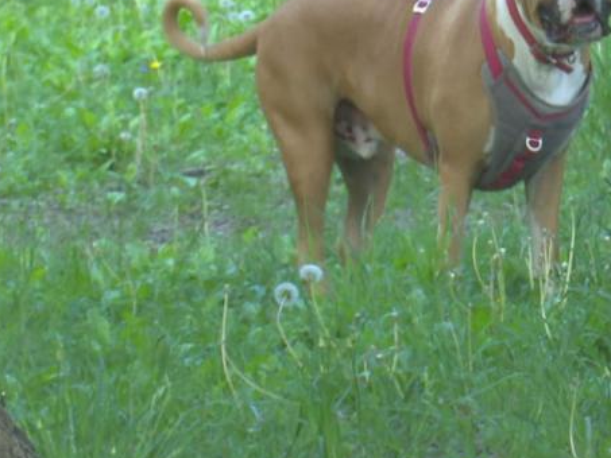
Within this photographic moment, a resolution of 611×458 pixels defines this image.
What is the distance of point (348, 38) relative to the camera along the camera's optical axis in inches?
519

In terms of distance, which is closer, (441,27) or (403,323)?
(403,323)

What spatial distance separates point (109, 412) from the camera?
9353 mm

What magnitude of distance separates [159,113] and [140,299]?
564 cm

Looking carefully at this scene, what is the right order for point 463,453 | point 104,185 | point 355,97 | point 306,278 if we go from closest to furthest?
point 463,453 < point 306,278 < point 355,97 < point 104,185

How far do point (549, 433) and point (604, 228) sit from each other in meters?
2.64

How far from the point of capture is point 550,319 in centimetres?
1002

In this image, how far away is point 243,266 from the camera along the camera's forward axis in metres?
13.2

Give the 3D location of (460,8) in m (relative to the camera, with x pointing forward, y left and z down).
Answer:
(12.70, -0.47, -0.67)

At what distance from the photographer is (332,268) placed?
42.1 feet

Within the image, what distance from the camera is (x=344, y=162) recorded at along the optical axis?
14.1 meters

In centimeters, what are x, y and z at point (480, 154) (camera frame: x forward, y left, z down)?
(1235, -52, -22)

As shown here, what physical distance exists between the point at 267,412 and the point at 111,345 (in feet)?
5.64

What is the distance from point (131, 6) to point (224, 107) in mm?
3427

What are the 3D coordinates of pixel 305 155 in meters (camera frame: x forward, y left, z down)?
(13.46, 0.00, -0.24)

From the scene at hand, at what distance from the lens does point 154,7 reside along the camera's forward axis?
2135 centimetres

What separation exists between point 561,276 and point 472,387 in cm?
125

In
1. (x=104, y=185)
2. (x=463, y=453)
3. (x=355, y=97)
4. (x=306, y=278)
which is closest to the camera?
(x=463, y=453)

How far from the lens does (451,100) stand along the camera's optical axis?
12359mm

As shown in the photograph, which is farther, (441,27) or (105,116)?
(105,116)

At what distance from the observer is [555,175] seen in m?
12.5

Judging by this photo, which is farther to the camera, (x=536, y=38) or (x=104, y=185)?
(x=104, y=185)

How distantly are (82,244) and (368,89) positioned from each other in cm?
142
